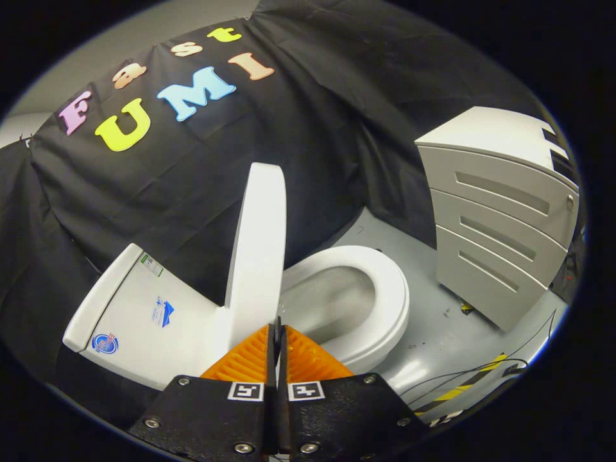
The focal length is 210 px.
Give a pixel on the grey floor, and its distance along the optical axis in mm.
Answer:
(441, 333), 519 mm

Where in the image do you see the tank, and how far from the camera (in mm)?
[140, 314], 270 mm

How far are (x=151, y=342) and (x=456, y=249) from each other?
0.740m

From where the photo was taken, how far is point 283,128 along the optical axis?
3.287ft

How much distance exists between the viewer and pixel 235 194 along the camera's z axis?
98.8 cm

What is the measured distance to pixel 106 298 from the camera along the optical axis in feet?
0.717

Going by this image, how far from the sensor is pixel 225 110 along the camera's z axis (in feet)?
2.825

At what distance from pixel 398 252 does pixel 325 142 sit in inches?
31.25

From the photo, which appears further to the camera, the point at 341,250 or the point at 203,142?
the point at 203,142

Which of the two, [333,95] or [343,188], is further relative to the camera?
[343,188]

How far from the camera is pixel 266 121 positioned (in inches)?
37.73

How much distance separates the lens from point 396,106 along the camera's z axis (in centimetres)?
73.2

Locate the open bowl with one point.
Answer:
(335, 301)

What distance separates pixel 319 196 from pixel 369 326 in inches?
38.10

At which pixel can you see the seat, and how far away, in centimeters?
[387,301], 32.8 centimeters

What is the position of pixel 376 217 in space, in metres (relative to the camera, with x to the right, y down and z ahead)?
(0.415, -0.093, 1.225)

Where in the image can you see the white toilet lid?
(258,244)

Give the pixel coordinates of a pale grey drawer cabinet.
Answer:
(499,212)

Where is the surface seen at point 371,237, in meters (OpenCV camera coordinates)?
(0.341, 0.035, 1.095)

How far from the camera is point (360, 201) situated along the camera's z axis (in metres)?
1.328

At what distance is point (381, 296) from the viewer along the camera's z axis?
0.342 m

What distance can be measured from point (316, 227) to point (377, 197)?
421 millimetres

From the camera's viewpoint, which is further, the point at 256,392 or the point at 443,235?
the point at 443,235
